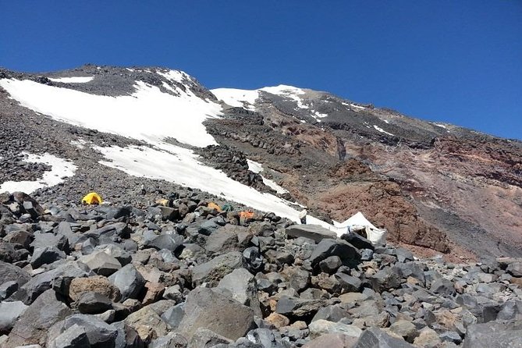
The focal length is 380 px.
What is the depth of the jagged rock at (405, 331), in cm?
484.8
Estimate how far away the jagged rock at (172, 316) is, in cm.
443.8
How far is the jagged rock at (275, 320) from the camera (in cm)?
531.6
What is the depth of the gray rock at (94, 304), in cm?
413.3
